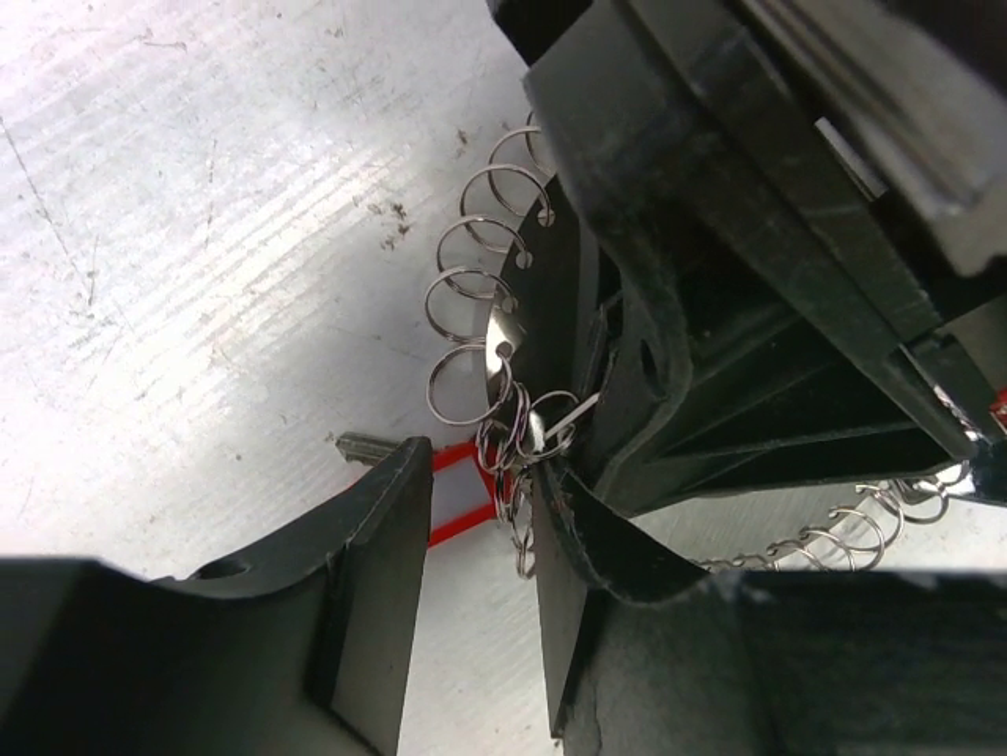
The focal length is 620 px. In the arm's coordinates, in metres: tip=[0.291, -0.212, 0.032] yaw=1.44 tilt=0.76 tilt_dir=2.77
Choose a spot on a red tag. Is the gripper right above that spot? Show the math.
Red tag: at (458, 487)
Spot straight below the gripper: (470, 443)
Error right in the picture ≈ -0.003 m
Error up in the picture ≈ -0.013 m
Picture right, in the arm's axes = (cos(yaw), sin(yaw)) = (cos(1.44), sin(1.44)) = (0.130, 0.991)
Picture up, in the arm's axes = (-sin(yaw), cos(yaw)) = (-0.991, 0.130)
Move = error right · picture right + error up · picture up = -0.003 · (0.130, 0.991) + (-0.013) · (-0.991, 0.130) = (0.012, -0.005) m
Goal = tip + move = (0.291, -0.212) + (0.012, -0.005) = (0.303, -0.217) m
Length of the move = √(0.012² + (-0.005)²) = 0.013 m
Lined up (within 0.02 m)? 0.013 < 0.02, so yes
